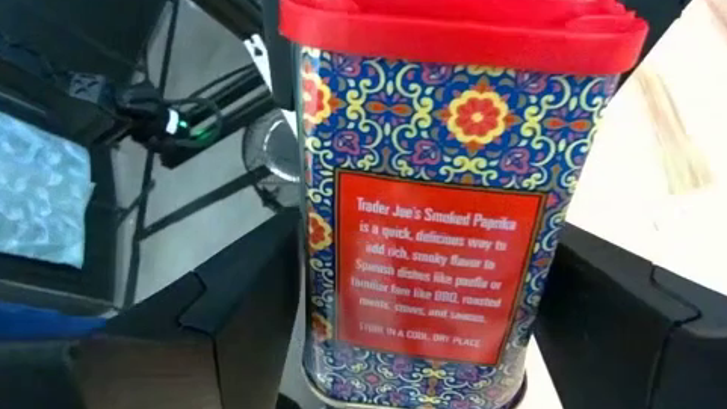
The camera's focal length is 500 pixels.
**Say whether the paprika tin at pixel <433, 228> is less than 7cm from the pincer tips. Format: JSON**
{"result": true}

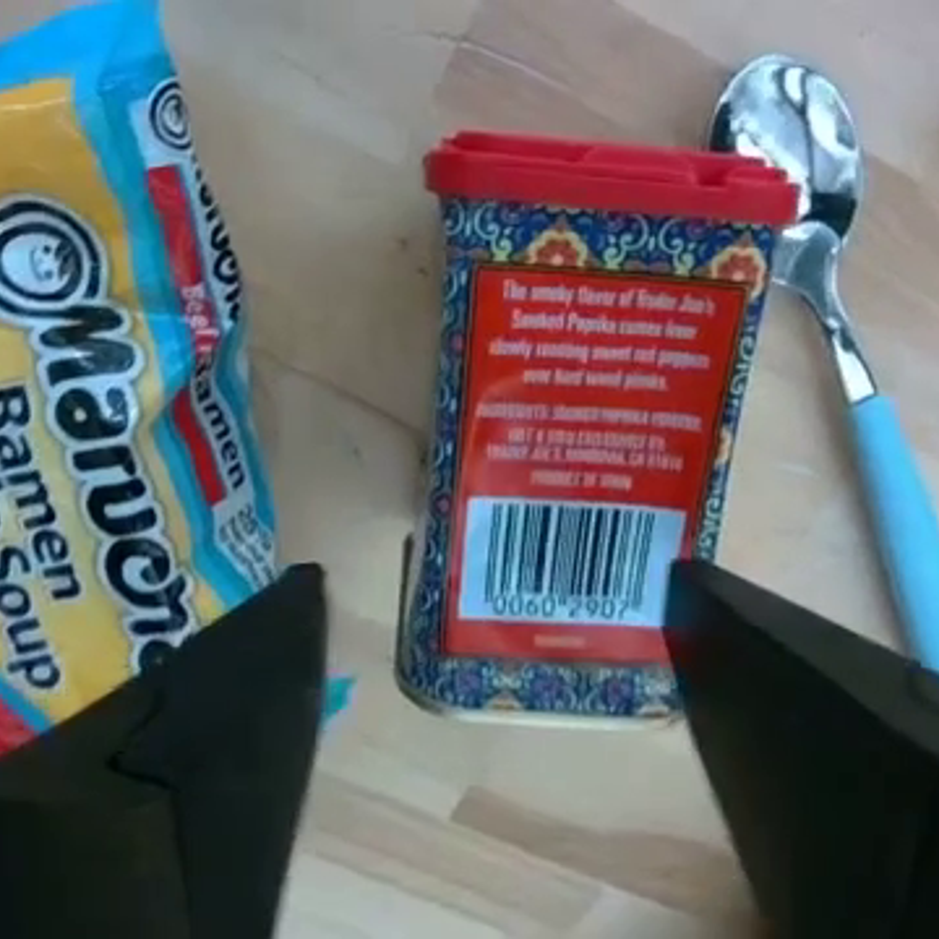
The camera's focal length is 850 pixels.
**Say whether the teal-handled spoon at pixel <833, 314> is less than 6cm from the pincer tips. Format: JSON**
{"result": false}

